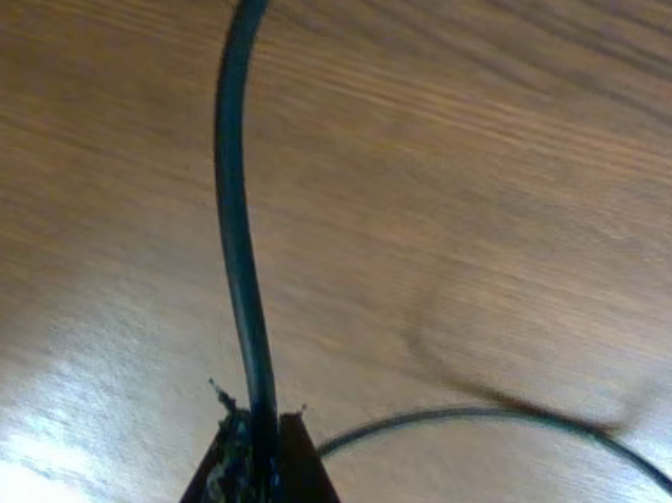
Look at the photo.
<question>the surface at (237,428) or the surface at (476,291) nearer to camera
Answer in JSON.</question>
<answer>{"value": "surface at (237,428)"}</answer>
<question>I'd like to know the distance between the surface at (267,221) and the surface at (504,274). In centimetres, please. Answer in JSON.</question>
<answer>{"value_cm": 8.1}</answer>
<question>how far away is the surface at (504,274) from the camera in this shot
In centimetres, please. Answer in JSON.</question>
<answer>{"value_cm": 19.5}</answer>
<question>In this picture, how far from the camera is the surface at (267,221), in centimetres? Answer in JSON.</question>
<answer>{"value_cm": 19.7}</answer>
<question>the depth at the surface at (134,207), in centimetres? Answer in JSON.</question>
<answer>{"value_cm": 20.0}</answer>
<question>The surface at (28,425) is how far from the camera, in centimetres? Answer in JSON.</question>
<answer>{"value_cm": 22.7}</answer>
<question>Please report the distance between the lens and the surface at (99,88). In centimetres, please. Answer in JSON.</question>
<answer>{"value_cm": 19.0}</answer>
